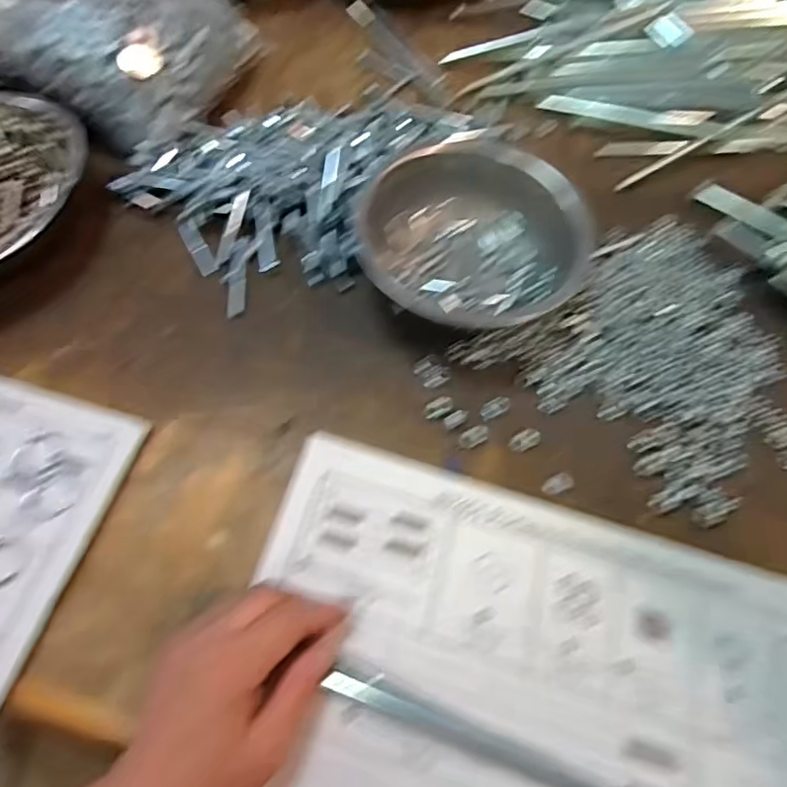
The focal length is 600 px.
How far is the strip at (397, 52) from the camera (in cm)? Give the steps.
Endpoints: (349, 5), (442, 104)
True size ≈ 15.6 cm
Size in pixels = √((442 - 349)² + (104 - 5)²) = 136 px
Depth = focal length × true size / size in pixels = 600 × 15.6 / 136 = 68.8 cm
